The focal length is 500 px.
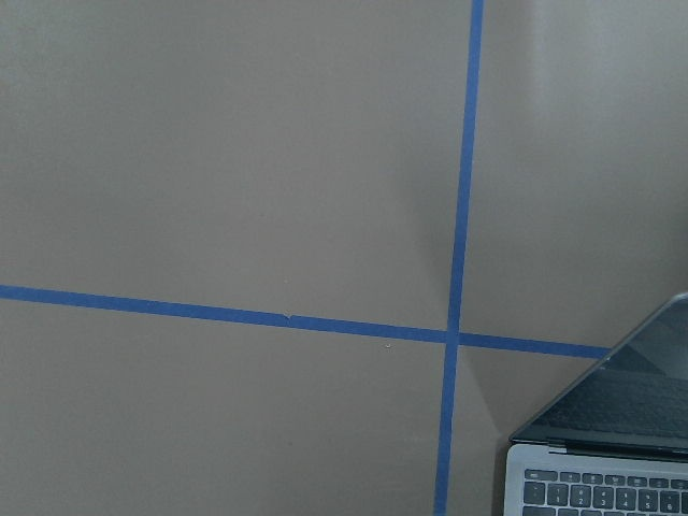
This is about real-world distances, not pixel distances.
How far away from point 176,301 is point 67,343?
86 mm

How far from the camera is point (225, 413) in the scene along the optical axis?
1.253ft

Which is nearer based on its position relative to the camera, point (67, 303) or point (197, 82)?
point (67, 303)

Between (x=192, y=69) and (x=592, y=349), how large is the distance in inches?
15.80

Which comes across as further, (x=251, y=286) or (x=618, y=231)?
(x=618, y=231)

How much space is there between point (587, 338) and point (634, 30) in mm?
279

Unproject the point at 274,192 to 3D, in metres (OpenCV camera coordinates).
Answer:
(-0.056, -0.054, 0.401)

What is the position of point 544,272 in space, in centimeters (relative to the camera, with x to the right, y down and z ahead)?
(16.7, 1.0, 41.6)

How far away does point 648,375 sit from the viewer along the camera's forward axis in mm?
294

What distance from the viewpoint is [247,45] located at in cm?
41.0

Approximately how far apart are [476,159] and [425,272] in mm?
106

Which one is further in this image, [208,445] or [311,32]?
[311,32]

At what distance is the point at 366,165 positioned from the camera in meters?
0.41

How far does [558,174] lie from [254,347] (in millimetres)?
292

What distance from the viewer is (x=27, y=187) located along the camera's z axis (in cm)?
38.3

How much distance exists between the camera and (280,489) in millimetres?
381

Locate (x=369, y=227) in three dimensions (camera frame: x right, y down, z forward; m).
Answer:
(0.021, -0.027, 0.406)

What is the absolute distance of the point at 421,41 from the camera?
0.42 meters

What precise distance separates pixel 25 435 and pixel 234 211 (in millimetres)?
227

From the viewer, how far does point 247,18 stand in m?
0.41

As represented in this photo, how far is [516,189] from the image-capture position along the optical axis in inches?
16.57
